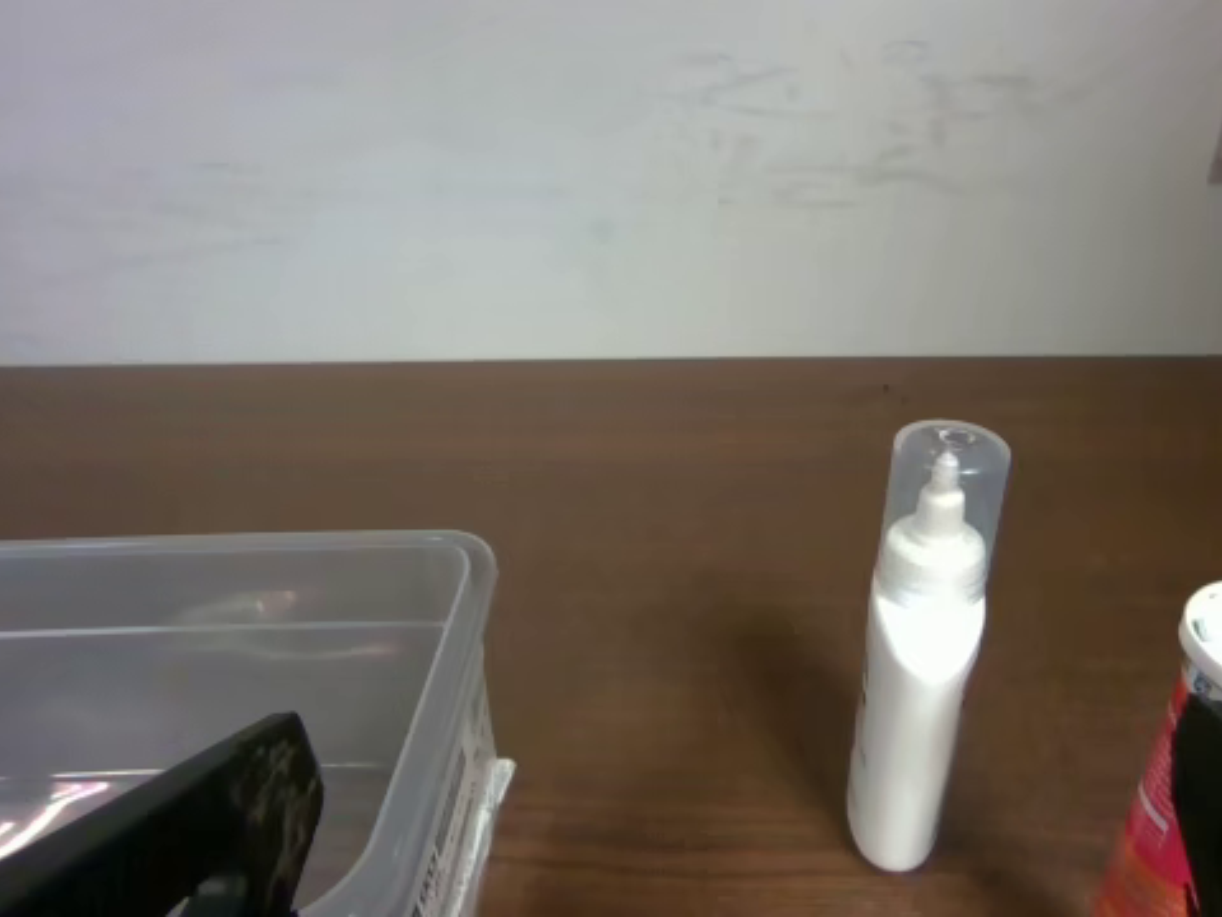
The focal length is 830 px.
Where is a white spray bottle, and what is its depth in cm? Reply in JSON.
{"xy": [902, 739], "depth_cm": 22.9}
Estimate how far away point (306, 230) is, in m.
0.578
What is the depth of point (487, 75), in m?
0.529
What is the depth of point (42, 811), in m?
0.285
